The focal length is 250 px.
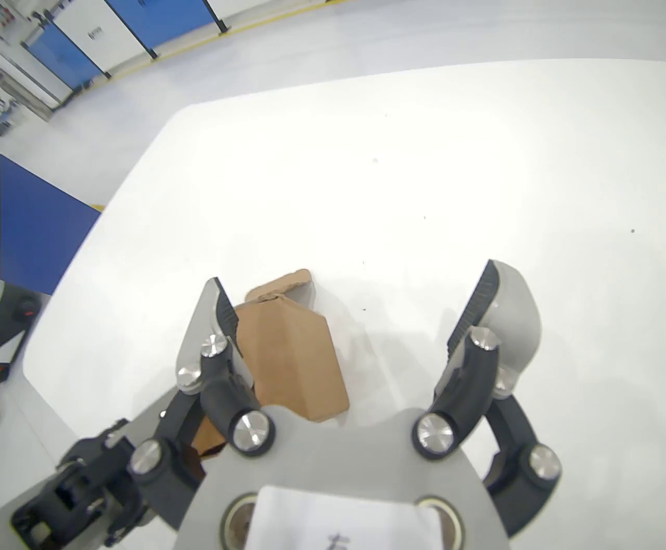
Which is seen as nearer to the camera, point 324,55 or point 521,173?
point 521,173

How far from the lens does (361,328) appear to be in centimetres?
22.6

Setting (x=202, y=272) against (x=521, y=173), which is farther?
(x=202, y=272)

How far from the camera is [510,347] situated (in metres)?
0.079

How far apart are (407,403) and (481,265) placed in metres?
0.131

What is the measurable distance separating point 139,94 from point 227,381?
14.262 feet

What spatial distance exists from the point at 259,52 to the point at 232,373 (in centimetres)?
310.3

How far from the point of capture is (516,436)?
0.072 meters

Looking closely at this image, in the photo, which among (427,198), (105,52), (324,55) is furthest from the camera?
(105,52)

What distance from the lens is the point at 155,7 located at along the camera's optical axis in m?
2.780

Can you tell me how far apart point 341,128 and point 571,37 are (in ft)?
5.955

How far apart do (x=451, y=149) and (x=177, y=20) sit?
4645 mm

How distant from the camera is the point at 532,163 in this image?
0.811 ft

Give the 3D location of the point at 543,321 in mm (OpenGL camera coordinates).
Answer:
(154, -42, -189)

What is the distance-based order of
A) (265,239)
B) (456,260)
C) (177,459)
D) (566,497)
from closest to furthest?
(177,459), (566,497), (456,260), (265,239)

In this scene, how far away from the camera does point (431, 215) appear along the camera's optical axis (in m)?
0.254

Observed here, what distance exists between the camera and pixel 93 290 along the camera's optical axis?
367mm

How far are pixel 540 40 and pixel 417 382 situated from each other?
6.485 ft

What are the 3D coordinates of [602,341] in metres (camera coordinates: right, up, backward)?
(0.186, -0.055, -0.172)

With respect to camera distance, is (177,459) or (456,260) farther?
(456,260)

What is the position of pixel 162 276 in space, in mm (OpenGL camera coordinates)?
(-246, -15, -331)

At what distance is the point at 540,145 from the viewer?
0.253 meters

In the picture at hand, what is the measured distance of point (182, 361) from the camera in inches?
3.18
